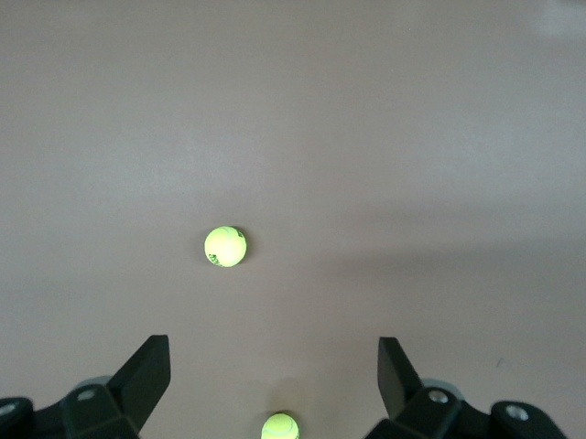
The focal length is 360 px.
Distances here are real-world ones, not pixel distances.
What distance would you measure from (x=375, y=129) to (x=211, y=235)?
13.07 inches

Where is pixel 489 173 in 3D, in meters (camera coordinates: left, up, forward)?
(-0.339, 0.088, 0.618)

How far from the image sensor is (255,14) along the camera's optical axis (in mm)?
589

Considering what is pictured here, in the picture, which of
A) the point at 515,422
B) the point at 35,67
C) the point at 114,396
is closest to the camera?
the point at 515,422

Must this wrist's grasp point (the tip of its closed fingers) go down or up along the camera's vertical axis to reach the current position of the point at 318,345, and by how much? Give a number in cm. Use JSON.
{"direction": "down", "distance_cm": 16.2}

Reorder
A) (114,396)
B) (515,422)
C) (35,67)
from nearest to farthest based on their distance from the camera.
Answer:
(515,422) → (114,396) → (35,67)

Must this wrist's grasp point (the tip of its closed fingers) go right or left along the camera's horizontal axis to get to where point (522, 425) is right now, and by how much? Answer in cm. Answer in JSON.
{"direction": "right", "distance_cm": 6.9}

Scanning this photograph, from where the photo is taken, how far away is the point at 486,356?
65.3 centimetres

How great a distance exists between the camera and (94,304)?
2.112 ft

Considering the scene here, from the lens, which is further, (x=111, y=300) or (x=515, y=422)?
(x=111, y=300)

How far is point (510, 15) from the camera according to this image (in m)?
0.589

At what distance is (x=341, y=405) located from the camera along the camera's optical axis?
664mm

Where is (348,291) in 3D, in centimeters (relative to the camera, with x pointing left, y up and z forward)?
(-9.5, -12.2, 64.0)

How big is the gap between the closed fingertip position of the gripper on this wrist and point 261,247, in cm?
47.1

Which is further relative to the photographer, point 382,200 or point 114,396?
point 382,200

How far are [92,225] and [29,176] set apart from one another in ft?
0.444

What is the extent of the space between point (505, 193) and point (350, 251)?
293mm

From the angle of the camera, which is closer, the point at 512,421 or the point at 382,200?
the point at 512,421

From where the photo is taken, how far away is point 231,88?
60.2 centimetres

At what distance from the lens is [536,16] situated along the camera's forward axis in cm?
59.0

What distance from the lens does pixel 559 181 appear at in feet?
2.034

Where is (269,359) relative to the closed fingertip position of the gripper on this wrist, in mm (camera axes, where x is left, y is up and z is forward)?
(38, -191, 491)

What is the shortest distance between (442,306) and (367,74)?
432mm

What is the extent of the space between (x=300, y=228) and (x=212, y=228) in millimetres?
156

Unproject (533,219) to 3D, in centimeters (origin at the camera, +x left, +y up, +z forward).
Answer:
(-42.3, 0.6, 62.7)

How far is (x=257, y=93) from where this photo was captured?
60.3 centimetres

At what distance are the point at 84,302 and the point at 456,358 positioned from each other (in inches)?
27.23
